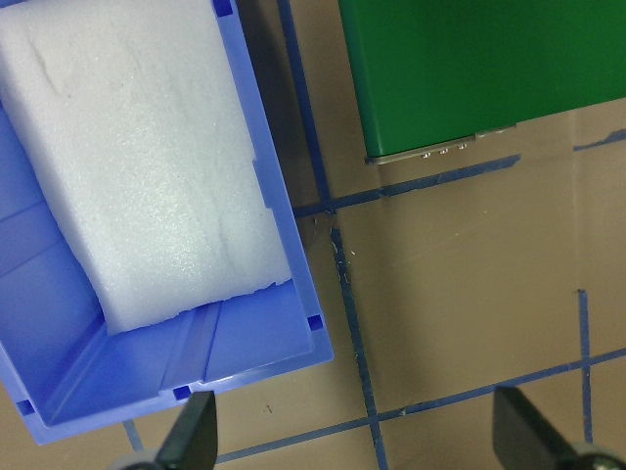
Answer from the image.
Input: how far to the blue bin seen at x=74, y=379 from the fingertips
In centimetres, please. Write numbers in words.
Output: Twenty-five centimetres.
